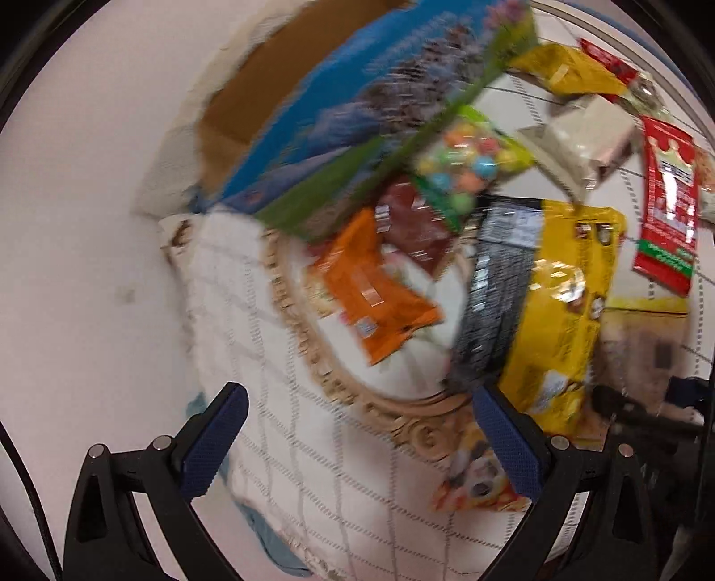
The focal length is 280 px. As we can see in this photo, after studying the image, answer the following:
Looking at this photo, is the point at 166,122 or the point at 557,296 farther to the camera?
the point at 166,122

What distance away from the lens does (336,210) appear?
18.1 centimetres

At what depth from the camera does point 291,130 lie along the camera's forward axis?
0.114m

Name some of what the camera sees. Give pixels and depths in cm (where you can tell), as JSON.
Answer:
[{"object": "orange packet", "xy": [380, 286], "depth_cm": 18.7}, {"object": "dark red packet", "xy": [416, 224]}]

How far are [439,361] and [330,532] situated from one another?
169mm

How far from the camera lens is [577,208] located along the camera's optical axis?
0.122 m

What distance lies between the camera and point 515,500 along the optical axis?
107 millimetres

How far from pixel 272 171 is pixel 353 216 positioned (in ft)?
0.253

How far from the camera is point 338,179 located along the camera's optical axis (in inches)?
6.25

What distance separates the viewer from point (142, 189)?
38.87 inches

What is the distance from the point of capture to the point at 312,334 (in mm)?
218

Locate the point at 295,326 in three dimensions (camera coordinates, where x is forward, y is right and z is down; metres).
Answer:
(0.227, -0.054, 0.020)

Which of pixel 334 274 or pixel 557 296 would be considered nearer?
pixel 557 296

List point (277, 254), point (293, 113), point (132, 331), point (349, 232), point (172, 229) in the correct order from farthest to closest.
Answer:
point (172, 229)
point (132, 331)
point (277, 254)
point (349, 232)
point (293, 113)

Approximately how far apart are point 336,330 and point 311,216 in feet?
0.283

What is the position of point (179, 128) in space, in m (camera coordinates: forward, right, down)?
(0.909, -0.861, -0.832)

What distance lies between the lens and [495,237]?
0.501ft

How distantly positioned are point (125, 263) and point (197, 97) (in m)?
0.827
